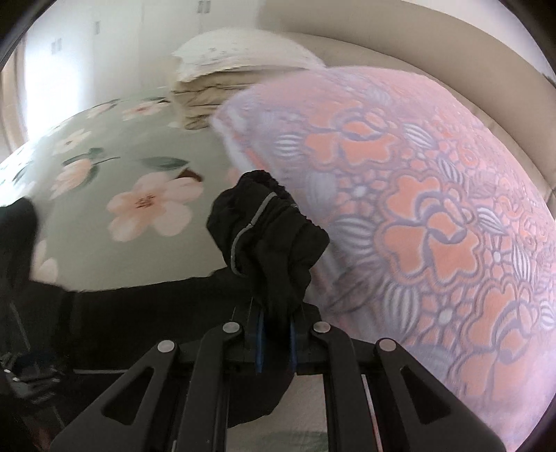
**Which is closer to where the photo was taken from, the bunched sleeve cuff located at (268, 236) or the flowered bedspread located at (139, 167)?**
The bunched sleeve cuff

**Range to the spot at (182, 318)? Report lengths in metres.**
0.186 m

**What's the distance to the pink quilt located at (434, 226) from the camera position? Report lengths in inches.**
4.6 in

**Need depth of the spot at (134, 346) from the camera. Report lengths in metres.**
0.178 m

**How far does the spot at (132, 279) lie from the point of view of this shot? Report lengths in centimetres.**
28.5 cm

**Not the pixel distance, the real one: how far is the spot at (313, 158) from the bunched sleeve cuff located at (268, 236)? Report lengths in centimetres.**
9.7 cm

